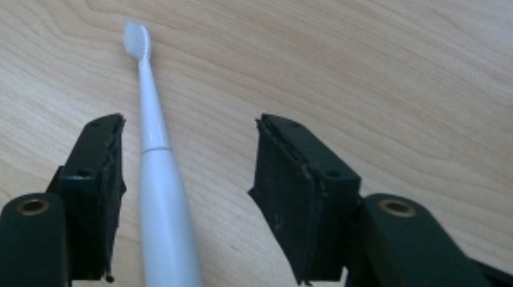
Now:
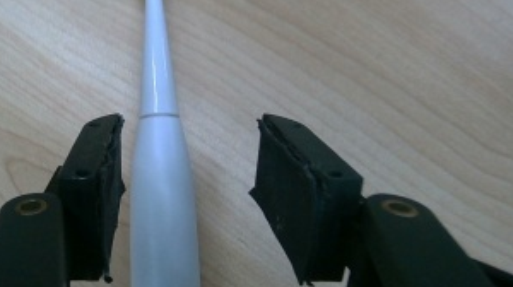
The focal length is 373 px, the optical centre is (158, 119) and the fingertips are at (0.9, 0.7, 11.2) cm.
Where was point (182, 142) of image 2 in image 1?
[176, 168]
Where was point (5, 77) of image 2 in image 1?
[37, 138]
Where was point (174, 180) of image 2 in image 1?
[170, 195]
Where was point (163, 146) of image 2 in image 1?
[160, 172]
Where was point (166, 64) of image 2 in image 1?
[158, 112]
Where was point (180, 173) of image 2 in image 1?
[175, 190]
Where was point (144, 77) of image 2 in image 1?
[142, 124]
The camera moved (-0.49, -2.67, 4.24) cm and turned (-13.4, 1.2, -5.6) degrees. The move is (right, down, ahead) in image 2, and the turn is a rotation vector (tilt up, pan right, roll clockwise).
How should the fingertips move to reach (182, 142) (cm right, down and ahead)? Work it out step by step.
In image 1: (176, 168)
Lens distortion: small
Corrected for the turn = (176, 168) rotated by (13.4, -1.2, 5.6) degrees = (168, 82)
Disparity in y = 82 - 142 = -60 px
Pixels from centre = 82 - 119 = -37 px
Depth = (focal length * move down - pixels from centre * move ahead) / disparity = (373 * (-2.67) - (-37) * 4.24) / (-60) = (-995.91 - (-156.88)) / (-60) = -839.03 / (-60) = 14.0 cm
Right of the camera = (x - centre x) * depth / focal length = (182 - 158) * 14.0 / 373 = 0.9 cm
Down from the camera = (y - centre y) * depth / focal length = (142 - 119) * 14.0 / 373 = 0.9 cm
Offset = (right, down, depth) - fingertips = (0.9, 0.9, 14.0) - (0.9, 0.7, 11.2) = (0.0, 0.2, 2.8) cm
Between the fingers? no
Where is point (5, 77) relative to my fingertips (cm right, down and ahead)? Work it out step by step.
In image 1: (37, 138)
Lens distortion: small
Corrected for the turn = (37, 138) rotated by (13.4, -1.2, 5.6) degrees = (29, 37)
Disparity in y = 37 - 77 = -40 px
Pixels from centre = 37 - 119 = -82 px
Depth = (focal length * move down - pixels from centre * move ahead) / disparity = (373 * (-2.67) - (-82) * 4.24) / (-40) = (-995.91 - (-347.68)) / (-40) = -648.23 / (-40) = 16.2 cm
Right of the camera = (x - centre x) * depth / focal length = (5 - 158) * 16.2 / 373 = -6.6 cm
Down from the camera = (y - centre y) * depth / focal length = (77 - 119) * 16.2 / 373 = -1.8 cm
Offset = (right, down, depth) - fingertips = (-6.6, -1.8, 16.2) - (0.9, 0.7, 11.2) = (-7.5, -2.5, 5.0) cm
Between the fingers? no
